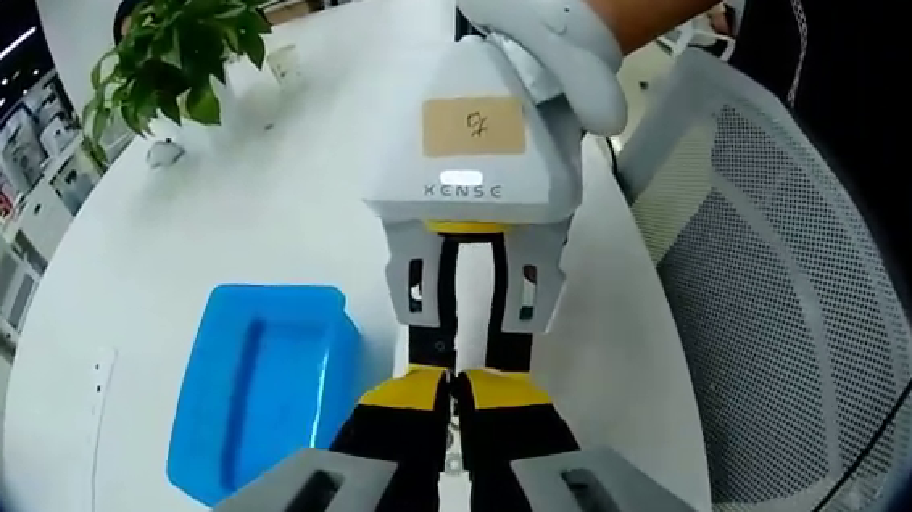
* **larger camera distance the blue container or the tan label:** The blue container.
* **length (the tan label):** 2.5 cm.
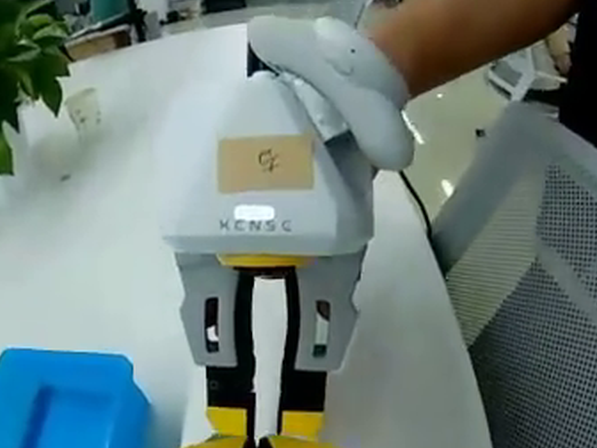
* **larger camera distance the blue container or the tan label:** The blue container.
